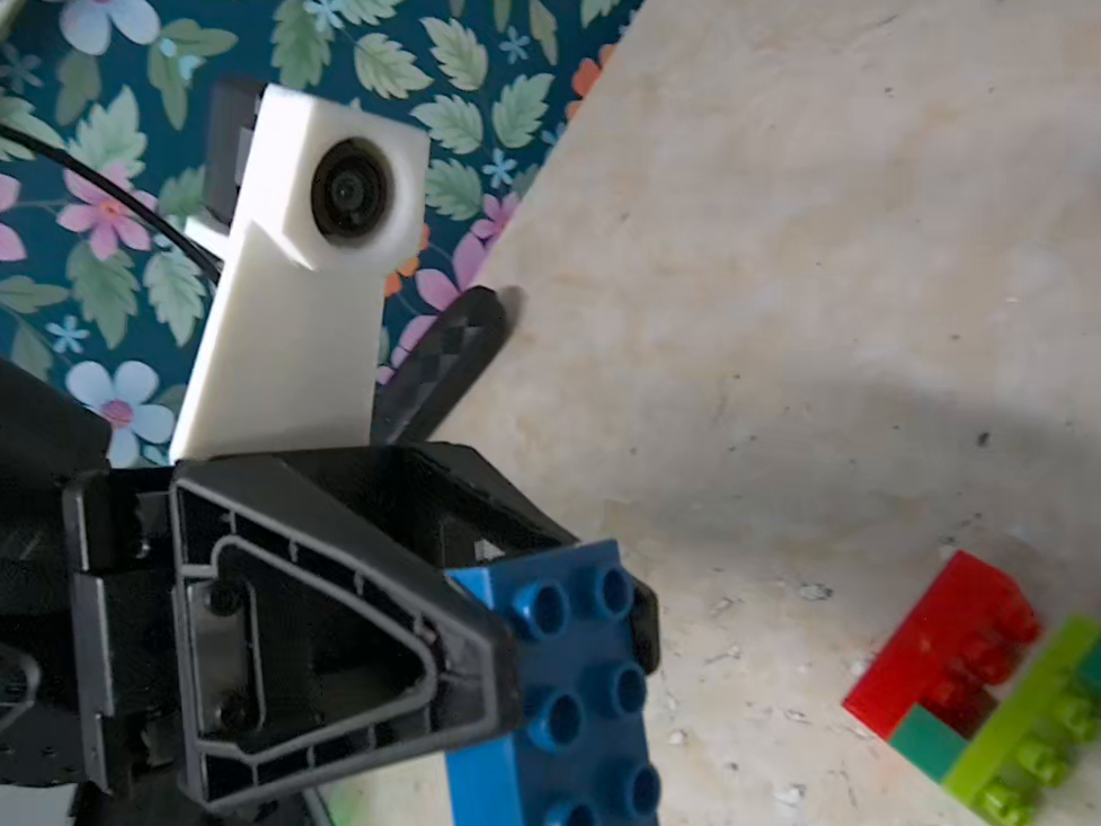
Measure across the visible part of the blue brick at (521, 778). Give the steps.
Real size ≈ 3.2 cm
Edges: (450, 789), (648, 761)
Size in the image = sqrt((648 - 450)^2 + (789 - 761)^2) = 200 px
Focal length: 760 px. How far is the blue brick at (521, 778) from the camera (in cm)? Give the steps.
Distance = focal length * real size / size in the image = 760 * 3.2 / 200 = 12.2 cm
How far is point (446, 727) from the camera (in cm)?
11.4
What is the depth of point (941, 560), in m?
0.287
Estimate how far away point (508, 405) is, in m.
0.550
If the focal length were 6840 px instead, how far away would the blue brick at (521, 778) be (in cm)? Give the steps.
Distance = focal length * real size / size in the image = 6840 * 3.2 / 200 = 109.4 cm
